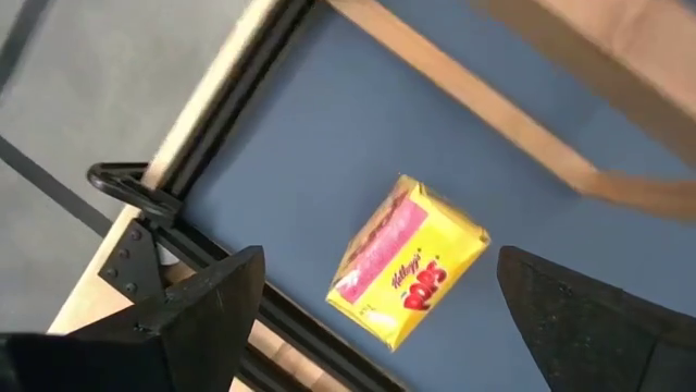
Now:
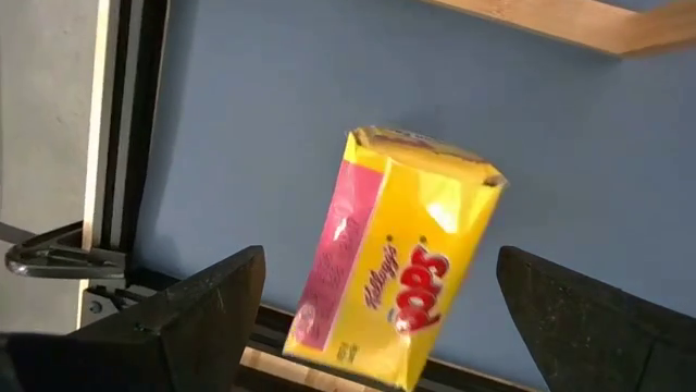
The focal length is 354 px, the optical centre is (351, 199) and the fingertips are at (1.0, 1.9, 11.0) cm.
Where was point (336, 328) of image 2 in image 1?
[367, 293]
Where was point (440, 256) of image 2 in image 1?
[443, 270]
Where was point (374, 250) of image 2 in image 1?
[408, 253]
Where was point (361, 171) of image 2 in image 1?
[417, 208]
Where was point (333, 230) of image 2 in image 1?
[387, 234]
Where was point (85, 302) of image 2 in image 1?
[129, 228]
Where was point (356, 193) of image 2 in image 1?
[410, 219]
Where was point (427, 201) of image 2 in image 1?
[447, 237]
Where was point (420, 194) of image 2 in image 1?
[444, 231]
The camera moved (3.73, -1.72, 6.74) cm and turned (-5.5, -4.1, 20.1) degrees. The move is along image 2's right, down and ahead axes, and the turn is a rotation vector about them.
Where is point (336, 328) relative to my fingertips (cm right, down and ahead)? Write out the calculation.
Match in image 1: (367, 293)
Lens distortion: small
With the camera's turn undone = (367, 293) rotated by (5.5, 4.1, -20.1) degrees = (417, 243)
Disparity in y = 243 - 328 = -85 px
Pixels from centre = 243 - 199 = 44 px
Depth = (focal length × move down - pixels from centre × move ahead) / disparity = (354 × (-1.72) - 44 × 6.74) / (-85) = (-608.88 - 296.56) / (-85) = -905.44 / (-85) = 10.7 cm
Right of the camera = (x - centre x) × depth / focal length = (336 - 351) × 10.7 / 354 = -0.5 cm
Down from the camera = (y - centre y) × depth / focal length = (328 - 199) × 10.7 / 354 = 3.9 cm
From the fingertips = (right, down, depth) - fingertips = (-0.5, 3.9, 10.7) - (1.0, 1.9, 11.0) = (-1.5, 2.0, -0.3) cm
Between the fingers? no
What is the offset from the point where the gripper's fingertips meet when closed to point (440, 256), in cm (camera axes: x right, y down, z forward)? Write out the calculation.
Match in image 1: (443, 270)
Lens distortion: small
With the camera's turn undone = (443, 270) rotated by (5.5, 4.1, -20.1) degrees = (482, 196)
Disparity in y = 196 - 256 = -60 px
Pixels from centre = 196 - 199 = -3 px
Depth = (focal length × move down - pixels from centre × move ahead) / disparity = (354 × (-1.72) - (-3) × 6.74) / (-60) = (-608.88 - (-20.22)) / (-60) = -588.66 / (-60) = 9.8 cm
Right of the camera = (x - centre x) × depth / focal length = (440 - 351) × 9.8 / 354 = 2.5 cm
Down from the camera = (y - centre y) × depth / focal length = (256 - 199) × 9.8 / 354 = 1.6 cm
From the fingertips = (right, down, depth) - fingertips = (2.5, 1.6, 9.8) - (1.0, 1.9, 11.0) = (1.5, -0.3, -1.2) cm
Between the fingers? yes
